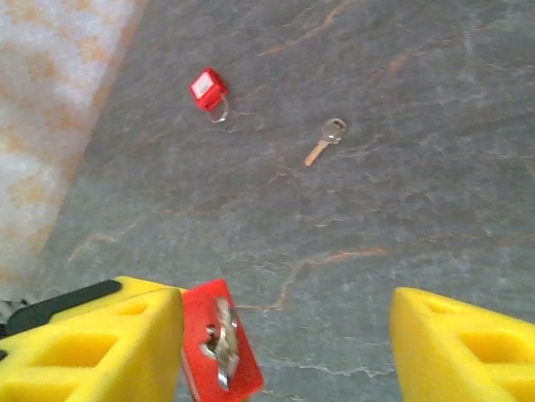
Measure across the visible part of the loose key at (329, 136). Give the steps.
Physical size ≈ 4.9 cm
Opposite edges: (313, 163), (340, 118)
Size in pixels = √((340 - 313)² + (163 - 118)²) = 52 px
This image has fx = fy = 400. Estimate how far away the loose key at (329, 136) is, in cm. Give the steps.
Depth = focal length · physical size / size in pixels = 400 · 4.9 / 52 = 37.7 cm
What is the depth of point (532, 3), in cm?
30.6
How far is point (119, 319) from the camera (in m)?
0.075
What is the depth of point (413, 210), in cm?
30.4
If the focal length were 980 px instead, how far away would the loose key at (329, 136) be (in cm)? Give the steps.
Depth = focal length · physical size / size in pixels = 980 · 4.9 / 52 = 92.3 cm
